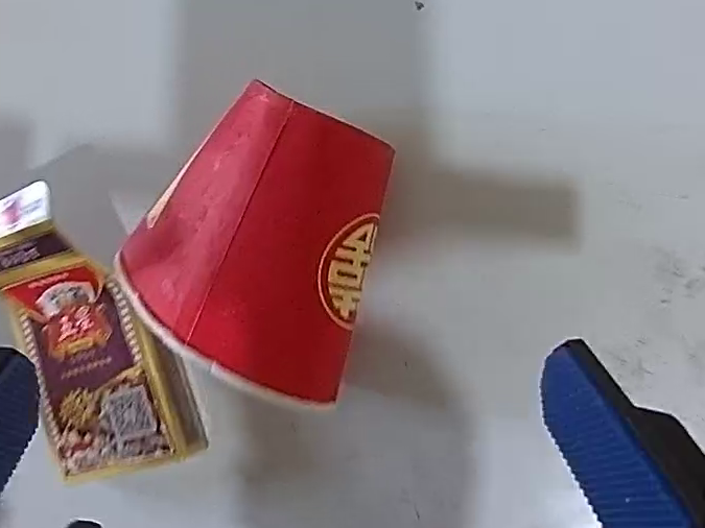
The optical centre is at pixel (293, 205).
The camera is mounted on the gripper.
Q: Give me the signed offset of the red paper cup from the camera along each of the axes x right, y down, z forward, in centimetres.
A: (-1.4, 2.5, 18.2)
